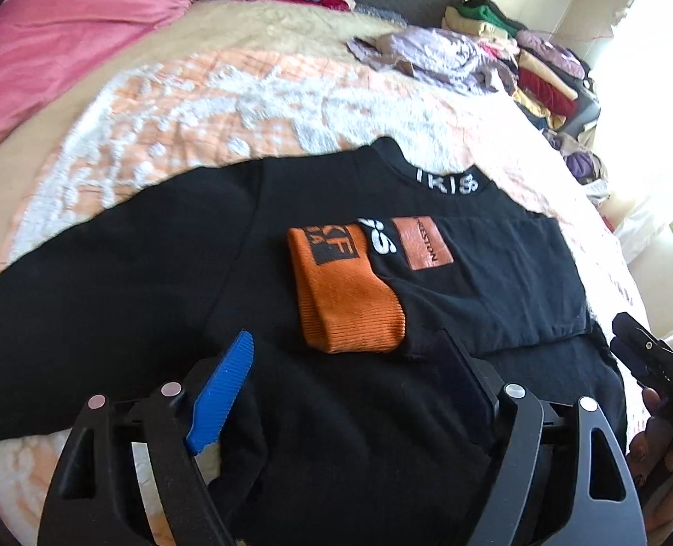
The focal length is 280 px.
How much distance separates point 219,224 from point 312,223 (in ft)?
0.209

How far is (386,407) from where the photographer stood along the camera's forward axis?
0.473 feet

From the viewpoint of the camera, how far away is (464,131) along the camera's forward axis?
38.8 centimetres

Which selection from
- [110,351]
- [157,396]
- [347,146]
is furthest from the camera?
[347,146]

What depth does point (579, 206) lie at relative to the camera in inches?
16.61

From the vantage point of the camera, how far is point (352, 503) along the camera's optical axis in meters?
0.102

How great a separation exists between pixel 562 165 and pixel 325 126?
0.666 meters

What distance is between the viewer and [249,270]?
163 mm

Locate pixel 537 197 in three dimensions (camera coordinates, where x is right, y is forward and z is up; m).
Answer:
(0.320, 0.358, 0.117)

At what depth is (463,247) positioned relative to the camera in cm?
22.7

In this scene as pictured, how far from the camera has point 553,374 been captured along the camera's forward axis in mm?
187

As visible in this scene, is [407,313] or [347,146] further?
[347,146]

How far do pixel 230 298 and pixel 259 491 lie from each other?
103mm

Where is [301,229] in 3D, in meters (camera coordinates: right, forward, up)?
(-0.023, 0.179, 0.028)

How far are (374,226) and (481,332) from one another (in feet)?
0.353

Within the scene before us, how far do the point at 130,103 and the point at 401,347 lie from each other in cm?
40.2

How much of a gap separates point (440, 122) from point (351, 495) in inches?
18.13

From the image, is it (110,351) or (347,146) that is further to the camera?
(347,146)

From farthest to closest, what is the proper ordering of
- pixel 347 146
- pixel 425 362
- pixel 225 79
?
1. pixel 225 79
2. pixel 347 146
3. pixel 425 362

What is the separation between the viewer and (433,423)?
0.142 meters

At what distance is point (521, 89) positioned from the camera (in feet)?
3.654

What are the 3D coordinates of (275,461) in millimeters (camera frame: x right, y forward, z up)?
(-30, 113, -91)

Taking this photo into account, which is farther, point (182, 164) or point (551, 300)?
point (551, 300)
